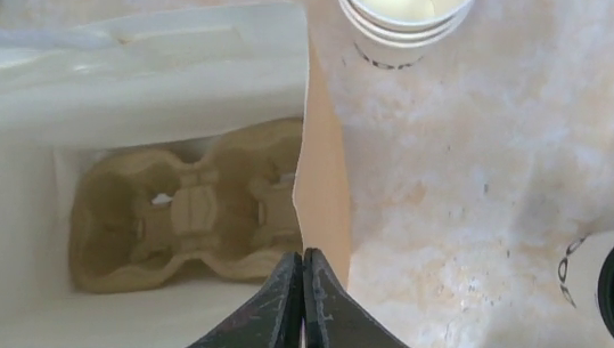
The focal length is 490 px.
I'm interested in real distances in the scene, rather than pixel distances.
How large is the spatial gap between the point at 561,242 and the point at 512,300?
62 mm

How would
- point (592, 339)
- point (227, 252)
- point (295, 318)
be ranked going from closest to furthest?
point (295, 318) < point (227, 252) < point (592, 339)

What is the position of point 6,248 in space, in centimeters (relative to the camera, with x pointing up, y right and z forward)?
(-4.7, -18.9, 31.0)

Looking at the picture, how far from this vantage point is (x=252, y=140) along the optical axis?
350 millimetres

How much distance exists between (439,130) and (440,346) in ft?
0.58

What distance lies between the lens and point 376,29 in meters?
0.29

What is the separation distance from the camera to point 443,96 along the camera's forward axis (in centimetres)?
41.0

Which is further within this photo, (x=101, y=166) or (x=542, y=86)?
(x=542, y=86)

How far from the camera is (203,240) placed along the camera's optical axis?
1.144 ft

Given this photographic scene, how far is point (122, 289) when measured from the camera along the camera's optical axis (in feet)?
1.19

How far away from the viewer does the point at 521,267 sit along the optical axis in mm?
395

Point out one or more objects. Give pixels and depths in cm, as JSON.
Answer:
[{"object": "carrier", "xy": [180, 216], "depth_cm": 35.4}]

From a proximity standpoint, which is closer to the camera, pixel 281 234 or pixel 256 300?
pixel 256 300

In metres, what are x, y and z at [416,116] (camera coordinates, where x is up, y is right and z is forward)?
(0.047, 0.091, 0.410)

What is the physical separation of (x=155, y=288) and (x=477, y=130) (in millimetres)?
283

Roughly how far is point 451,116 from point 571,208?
0.12 metres

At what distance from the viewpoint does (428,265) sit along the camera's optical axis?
40.2 centimetres

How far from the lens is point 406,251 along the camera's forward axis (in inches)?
15.90
